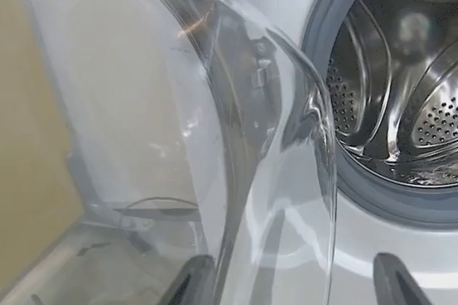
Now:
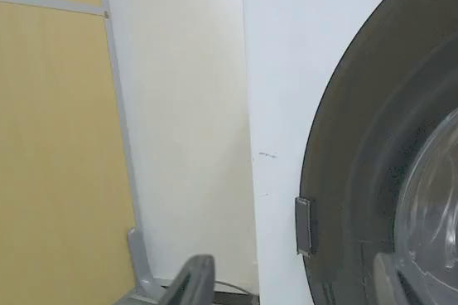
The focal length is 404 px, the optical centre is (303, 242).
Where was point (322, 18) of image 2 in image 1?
out of view
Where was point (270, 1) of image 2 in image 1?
out of view
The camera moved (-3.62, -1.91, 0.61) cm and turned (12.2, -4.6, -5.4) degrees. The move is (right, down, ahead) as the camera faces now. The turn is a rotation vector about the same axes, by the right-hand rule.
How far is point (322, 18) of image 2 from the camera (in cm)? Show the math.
Same point in image 1: out of view, so can't triangulate
Depth ≈ 35.6 cm
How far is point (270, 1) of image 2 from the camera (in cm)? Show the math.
Same point in image 1: out of view, so can't triangulate
Depth ≈ 35.8 cm
